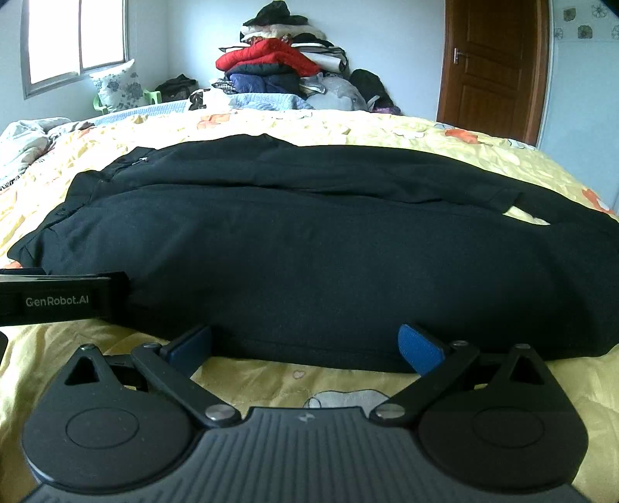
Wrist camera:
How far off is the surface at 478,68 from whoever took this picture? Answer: 165.9 centimetres.
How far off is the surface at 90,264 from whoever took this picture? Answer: 19.4 centimetres.
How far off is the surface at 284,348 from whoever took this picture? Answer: 14.7 centimetres.
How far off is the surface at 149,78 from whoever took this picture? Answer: 208.6 centimetres.
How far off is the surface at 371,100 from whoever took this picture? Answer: 187.8 centimetres.
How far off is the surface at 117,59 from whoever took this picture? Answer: 170.3 centimetres.
